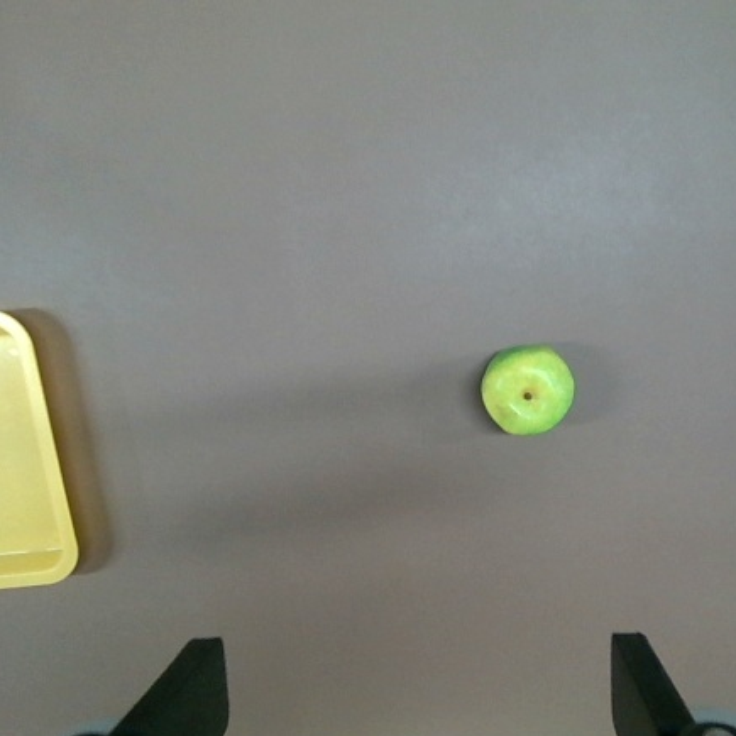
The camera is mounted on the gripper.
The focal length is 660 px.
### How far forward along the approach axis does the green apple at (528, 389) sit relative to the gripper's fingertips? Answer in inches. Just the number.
15.4

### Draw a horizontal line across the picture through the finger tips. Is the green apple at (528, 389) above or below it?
above

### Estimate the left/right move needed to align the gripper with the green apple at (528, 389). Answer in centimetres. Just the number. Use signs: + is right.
7.0

